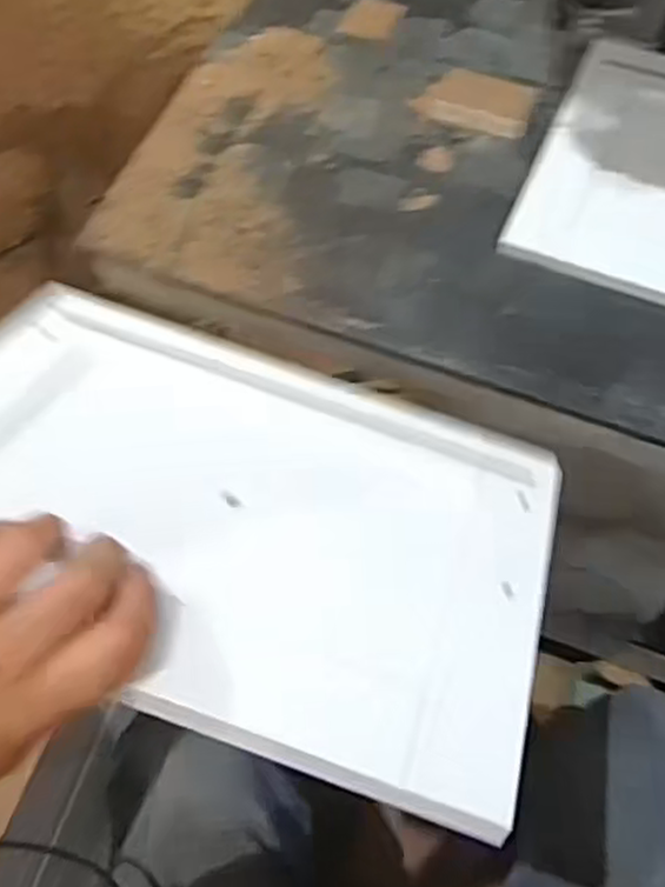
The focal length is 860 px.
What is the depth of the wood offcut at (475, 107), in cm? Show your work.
Edges: (412, 100), (527, 129)
Physical span ≈ 8.8 cm
Span in the image = √((527 - 412)² + (129 - 100)²) = 119 px
Distance = focal length · physical span / span in the image = 860 · 8.8 / 119 = 63.6 cm
